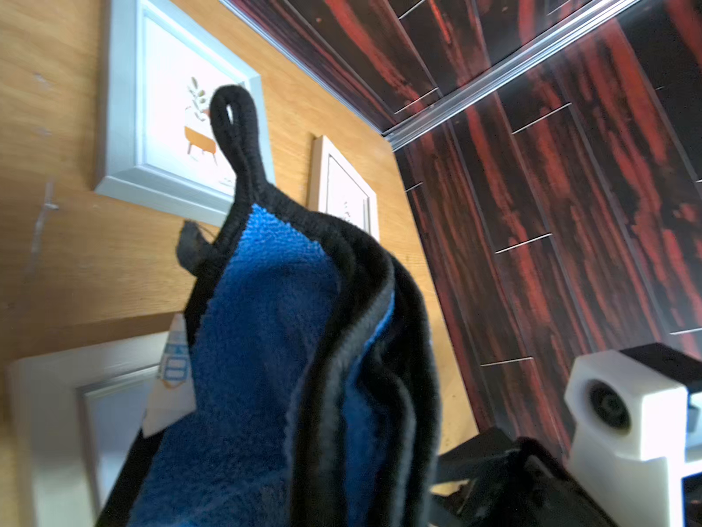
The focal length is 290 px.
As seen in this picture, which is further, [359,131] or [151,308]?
[359,131]

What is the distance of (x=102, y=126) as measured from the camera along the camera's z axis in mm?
199

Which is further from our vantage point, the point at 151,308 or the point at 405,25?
the point at 405,25

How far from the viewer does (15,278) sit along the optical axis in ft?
0.486

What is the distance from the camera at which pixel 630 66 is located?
0.568 m

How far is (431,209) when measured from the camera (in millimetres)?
753

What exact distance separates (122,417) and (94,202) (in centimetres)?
12.7

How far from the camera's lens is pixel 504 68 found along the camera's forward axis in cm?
64.7

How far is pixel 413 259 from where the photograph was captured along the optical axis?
68.2 cm

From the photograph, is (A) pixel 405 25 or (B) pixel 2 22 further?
(A) pixel 405 25

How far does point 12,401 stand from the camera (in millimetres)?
135

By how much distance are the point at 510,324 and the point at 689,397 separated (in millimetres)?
601

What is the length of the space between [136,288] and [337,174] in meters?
0.329

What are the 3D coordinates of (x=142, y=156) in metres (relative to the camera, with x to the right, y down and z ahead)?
(-0.152, -0.074, 0.211)

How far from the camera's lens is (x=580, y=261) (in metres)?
0.605

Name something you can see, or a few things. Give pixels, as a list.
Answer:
- small white label (173, 369)

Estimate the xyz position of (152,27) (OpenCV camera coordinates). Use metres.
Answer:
(-0.177, -0.197, 0.257)

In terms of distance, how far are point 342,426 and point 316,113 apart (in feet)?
1.678
